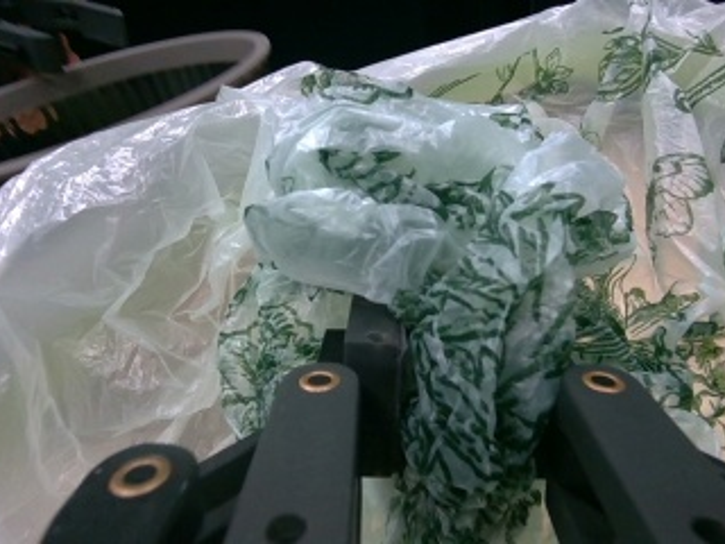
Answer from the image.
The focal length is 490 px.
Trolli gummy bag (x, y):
Not in this picture
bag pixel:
x=456, y=295
